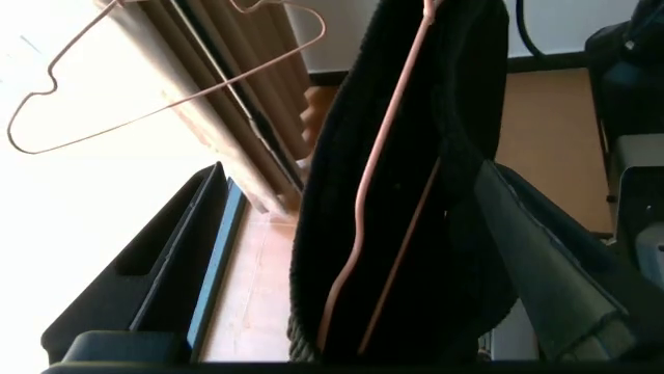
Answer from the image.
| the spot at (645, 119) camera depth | 18.0 inches |
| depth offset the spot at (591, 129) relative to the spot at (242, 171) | 8.0 inches |
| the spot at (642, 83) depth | 18.9 inches |
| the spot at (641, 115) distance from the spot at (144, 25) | 35.7 inches |
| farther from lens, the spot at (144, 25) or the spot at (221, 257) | The spot at (221, 257) |
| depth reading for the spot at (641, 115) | 18.3 inches |
